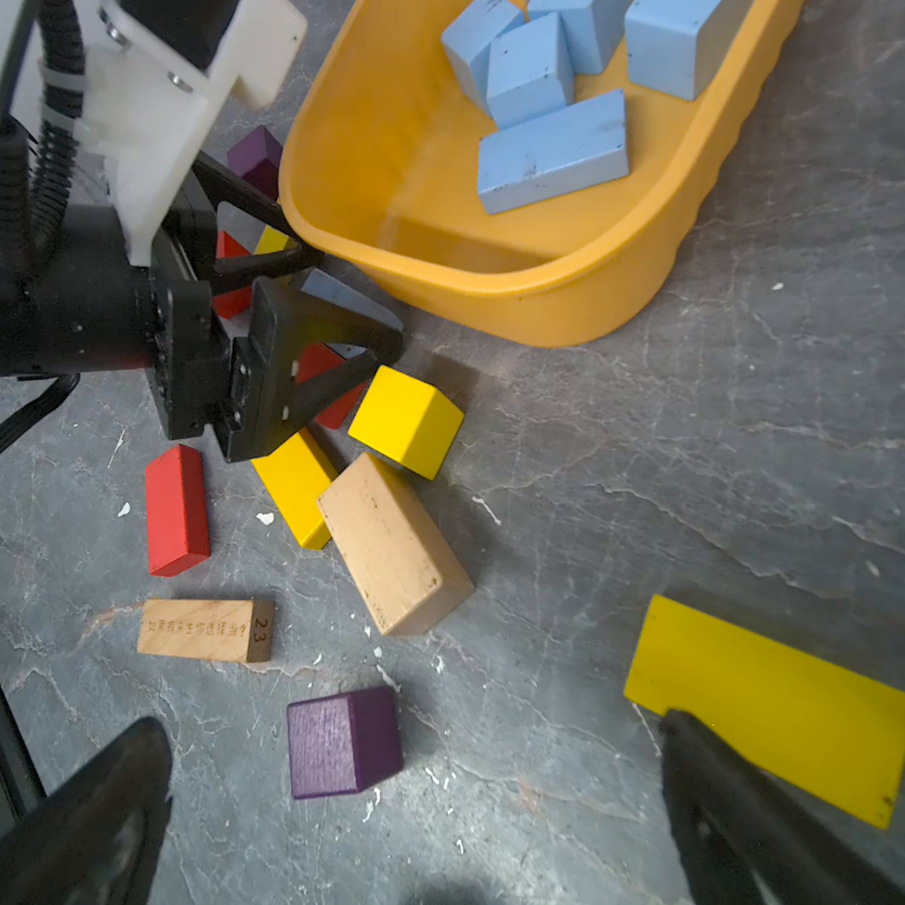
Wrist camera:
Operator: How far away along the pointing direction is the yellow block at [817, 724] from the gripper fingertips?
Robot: roughly 2.4 cm
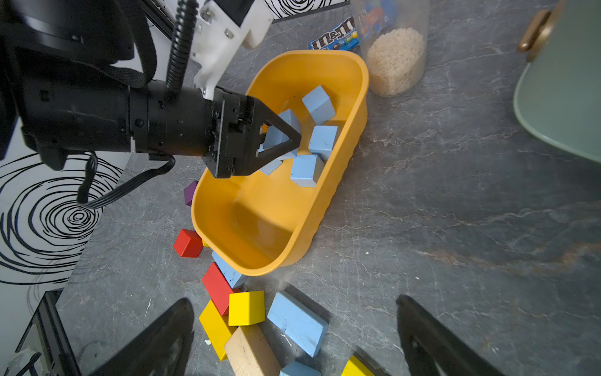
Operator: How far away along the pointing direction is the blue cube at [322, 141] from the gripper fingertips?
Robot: roughly 17.8 cm
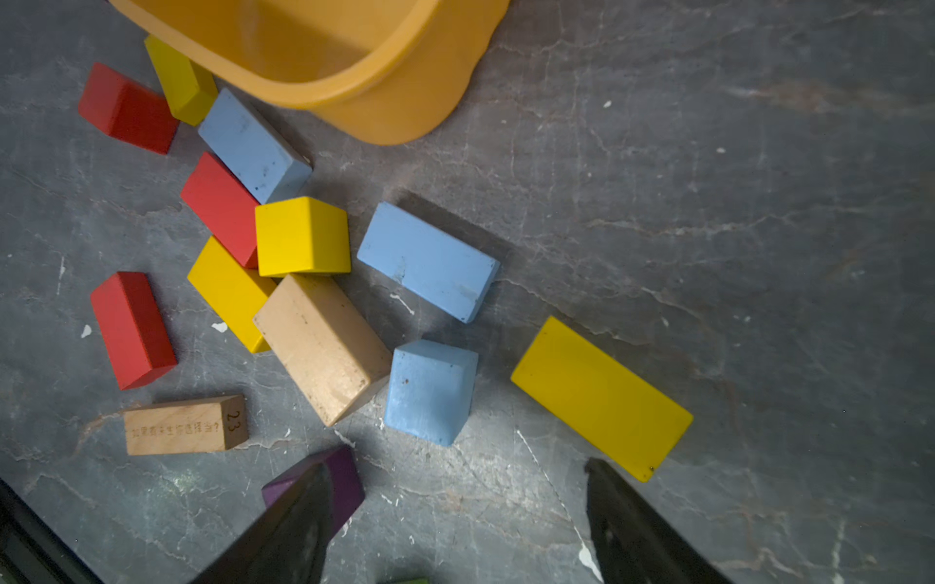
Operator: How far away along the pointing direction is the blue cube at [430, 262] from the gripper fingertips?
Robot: roughly 7.0 cm
